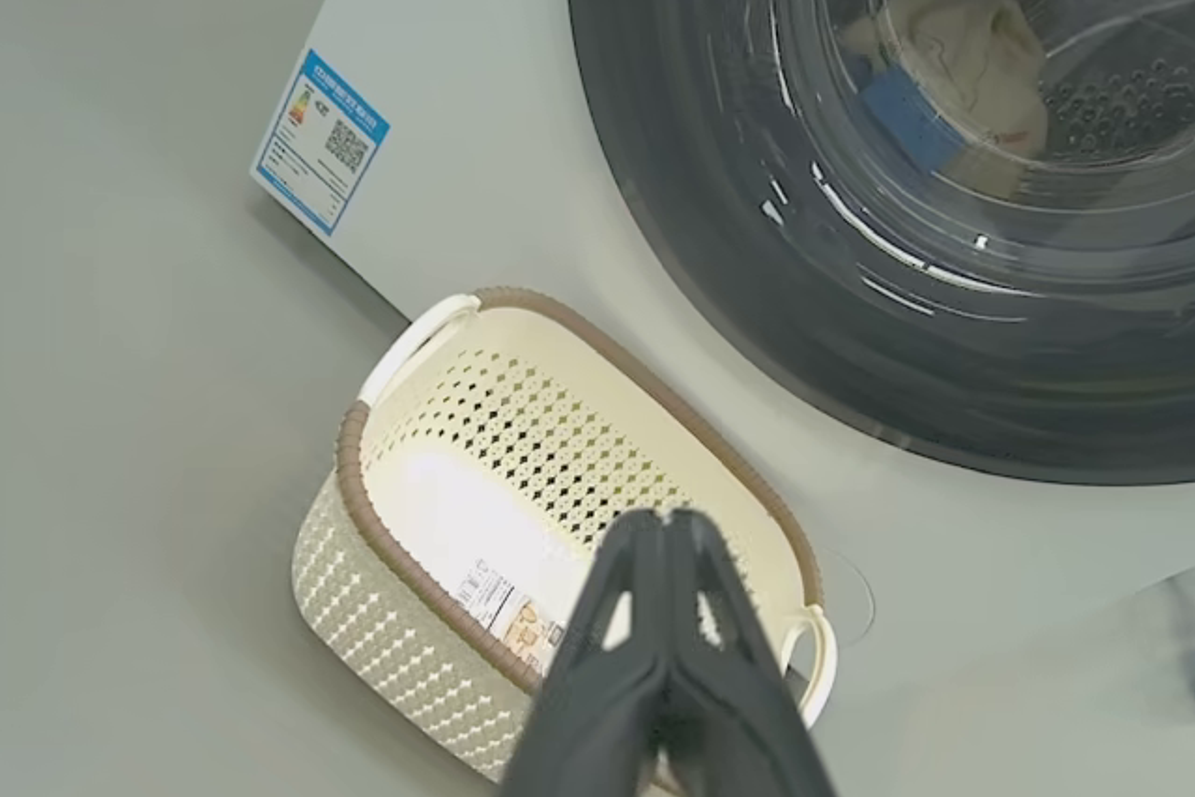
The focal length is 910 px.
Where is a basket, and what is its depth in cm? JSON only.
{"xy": [517, 433], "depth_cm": 60.1}
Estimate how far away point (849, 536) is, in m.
0.584
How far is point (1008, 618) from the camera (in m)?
0.574
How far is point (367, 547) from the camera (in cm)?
39.5
